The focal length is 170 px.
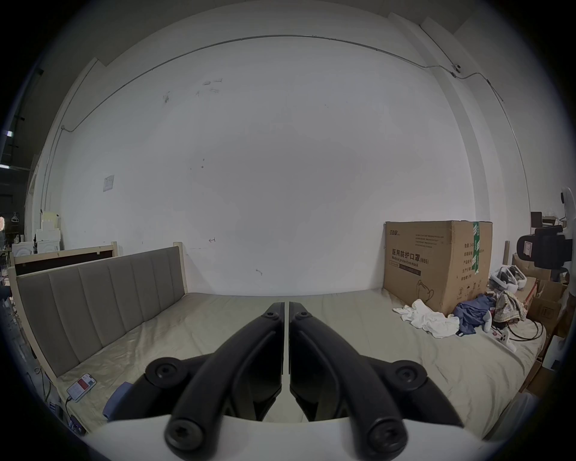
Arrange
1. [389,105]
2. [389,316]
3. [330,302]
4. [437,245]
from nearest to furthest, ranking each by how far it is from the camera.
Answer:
[437,245] → [389,316] → [330,302] → [389,105]

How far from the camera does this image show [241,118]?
1.11 meters

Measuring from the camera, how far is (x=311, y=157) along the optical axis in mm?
1128

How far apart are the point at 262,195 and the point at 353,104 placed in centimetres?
110.2

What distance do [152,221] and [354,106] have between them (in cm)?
192.7

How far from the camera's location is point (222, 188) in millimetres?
1126

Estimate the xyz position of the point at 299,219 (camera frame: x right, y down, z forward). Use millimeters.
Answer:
(75, -81, 1139)

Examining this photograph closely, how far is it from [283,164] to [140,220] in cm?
130.0

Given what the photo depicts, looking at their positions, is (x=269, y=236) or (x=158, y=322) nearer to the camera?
(x=158, y=322)

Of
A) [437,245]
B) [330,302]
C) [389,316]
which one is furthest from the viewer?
[330,302]

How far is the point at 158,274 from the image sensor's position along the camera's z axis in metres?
0.81

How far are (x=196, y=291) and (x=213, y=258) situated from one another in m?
0.32

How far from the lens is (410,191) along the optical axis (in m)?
1.14

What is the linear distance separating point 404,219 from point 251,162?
4.080 feet

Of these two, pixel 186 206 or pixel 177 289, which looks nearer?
pixel 177 289

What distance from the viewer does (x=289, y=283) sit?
45.20 inches

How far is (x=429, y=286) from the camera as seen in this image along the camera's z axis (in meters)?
0.65

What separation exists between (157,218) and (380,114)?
2079mm

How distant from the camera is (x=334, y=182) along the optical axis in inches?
44.65

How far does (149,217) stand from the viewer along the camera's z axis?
1.11 m

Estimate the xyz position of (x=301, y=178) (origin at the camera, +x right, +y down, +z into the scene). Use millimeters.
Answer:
(91, -365, 1131)

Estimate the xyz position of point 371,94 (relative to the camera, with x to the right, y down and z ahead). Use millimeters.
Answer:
(774, -1268, 1110)
